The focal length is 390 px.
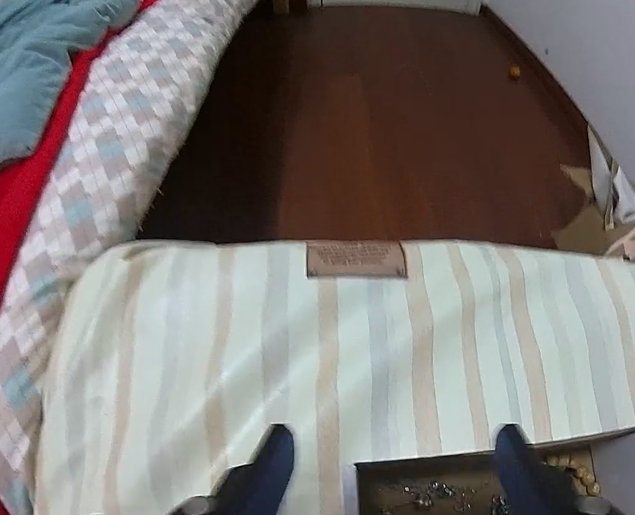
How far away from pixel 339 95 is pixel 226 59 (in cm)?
58.7

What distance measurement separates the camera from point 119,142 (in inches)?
15.81

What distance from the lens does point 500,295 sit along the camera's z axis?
264mm

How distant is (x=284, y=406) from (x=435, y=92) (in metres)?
1.27

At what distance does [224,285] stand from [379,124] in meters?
0.96

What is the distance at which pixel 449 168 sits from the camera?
0.99 metres

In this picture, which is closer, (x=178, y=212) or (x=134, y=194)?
(x=134, y=194)

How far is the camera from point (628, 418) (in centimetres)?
20.0

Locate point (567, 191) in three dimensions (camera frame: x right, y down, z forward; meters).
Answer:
(0.717, -0.230, 0.950)

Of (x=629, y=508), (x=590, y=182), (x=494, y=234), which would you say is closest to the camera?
(x=629, y=508)

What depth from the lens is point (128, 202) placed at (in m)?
0.38

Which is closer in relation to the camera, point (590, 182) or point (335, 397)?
point (335, 397)

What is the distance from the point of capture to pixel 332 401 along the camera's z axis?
8.96 inches

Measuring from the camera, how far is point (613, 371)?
22.1cm

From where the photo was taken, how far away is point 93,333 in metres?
0.27

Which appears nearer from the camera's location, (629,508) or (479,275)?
(629,508)

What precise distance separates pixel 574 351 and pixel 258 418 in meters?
0.23

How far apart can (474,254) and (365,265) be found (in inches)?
3.45

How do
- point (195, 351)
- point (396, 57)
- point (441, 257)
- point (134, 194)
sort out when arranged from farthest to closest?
point (396, 57) → point (134, 194) → point (441, 257) → point (195, 351)

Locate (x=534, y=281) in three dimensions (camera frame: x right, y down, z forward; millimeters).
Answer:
(170, 14, 269)

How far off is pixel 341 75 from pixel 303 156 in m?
0.48

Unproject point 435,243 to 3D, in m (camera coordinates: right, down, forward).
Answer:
(0.094, -0.013, 0.297)

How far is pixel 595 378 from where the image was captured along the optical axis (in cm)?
22.1
